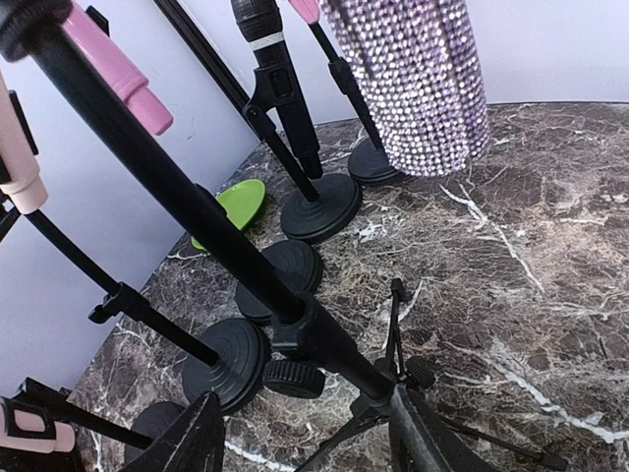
Q: Along the viewing direction, how far away is the stand at <187, 197>? In m, please.
A: 0.083
Q: Determine the distance from the stand at <187, 197> to the surface at <26, 202>. In m, please.
A: 0.171
Q: Looking at this photo, what's the depth of the surface at <26, 202>? In m, please.
A: 0.164
